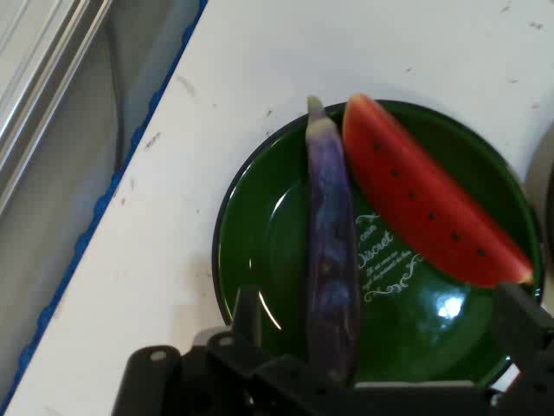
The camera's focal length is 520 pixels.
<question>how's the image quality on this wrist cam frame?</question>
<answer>It's a bit soft and low-res, with bright glare spots on the glossy surface.</answer>
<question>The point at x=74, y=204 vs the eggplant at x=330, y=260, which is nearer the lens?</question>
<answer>the eggplant at x=330, y=260</answer>
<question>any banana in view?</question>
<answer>no, no banana</answer>
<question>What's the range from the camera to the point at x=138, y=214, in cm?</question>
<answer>43.0cm</answer>
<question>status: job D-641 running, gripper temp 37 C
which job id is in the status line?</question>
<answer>D-641</answer>
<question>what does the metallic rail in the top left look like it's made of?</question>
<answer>It looks like bare aluminum or a similar silvery metal.</answer>
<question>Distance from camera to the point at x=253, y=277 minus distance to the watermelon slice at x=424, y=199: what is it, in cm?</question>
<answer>6.0cm</answer>
